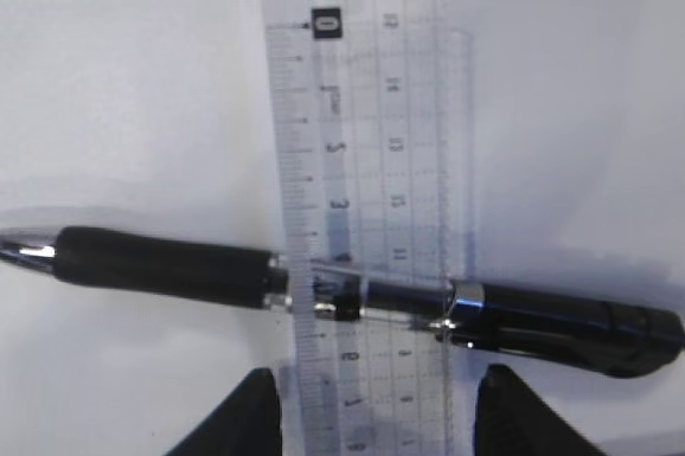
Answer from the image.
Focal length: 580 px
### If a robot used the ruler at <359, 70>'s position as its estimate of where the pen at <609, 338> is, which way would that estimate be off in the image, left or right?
left

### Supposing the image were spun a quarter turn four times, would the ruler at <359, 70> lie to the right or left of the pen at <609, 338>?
left

